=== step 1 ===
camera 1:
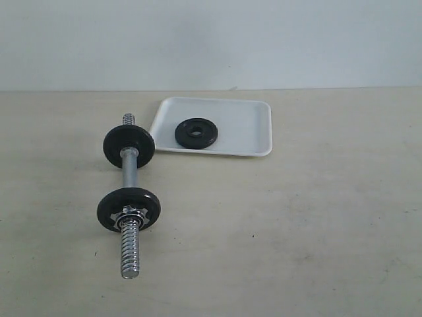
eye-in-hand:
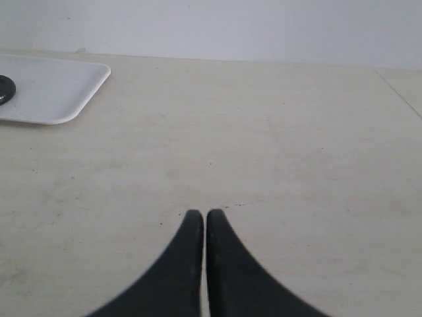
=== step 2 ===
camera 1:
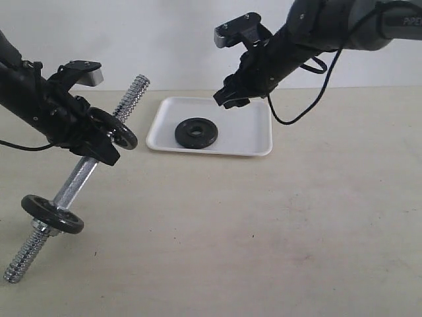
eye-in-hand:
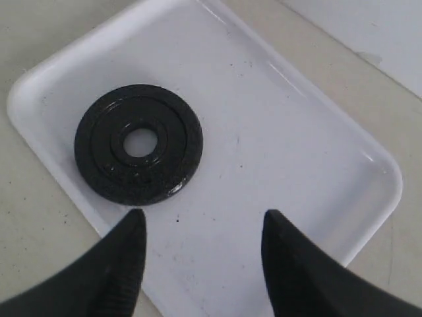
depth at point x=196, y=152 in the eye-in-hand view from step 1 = 0.411 metres.
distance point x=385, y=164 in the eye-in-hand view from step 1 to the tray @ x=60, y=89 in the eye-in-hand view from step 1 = 0.489 metres.
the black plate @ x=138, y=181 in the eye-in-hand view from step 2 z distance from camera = 0.231 metres.
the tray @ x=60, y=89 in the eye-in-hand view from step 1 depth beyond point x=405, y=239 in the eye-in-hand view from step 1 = 0.209 metres.
